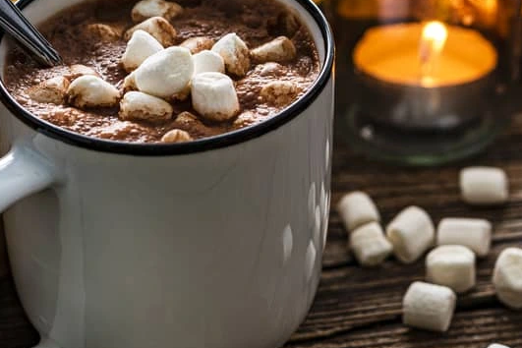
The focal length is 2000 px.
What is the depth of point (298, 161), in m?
0.499
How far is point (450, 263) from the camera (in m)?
0.572
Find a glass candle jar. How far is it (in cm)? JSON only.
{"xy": [424, 12], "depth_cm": 64.4}
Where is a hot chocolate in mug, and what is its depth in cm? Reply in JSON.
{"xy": [142, 218], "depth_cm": 48.3}
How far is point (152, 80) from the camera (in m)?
0.496
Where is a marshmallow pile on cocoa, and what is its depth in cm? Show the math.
Location: (175, 74)
Edge pixels: (29, 91), (293, 57)
Span in pixels = √((293 − 29)² + (91 − 57)²) = 266 px
Real span ≈ 6.6 cm
Depth = focal length × real span / span in pixels = 2000 × 6.6 / 266 = 49.6 cm
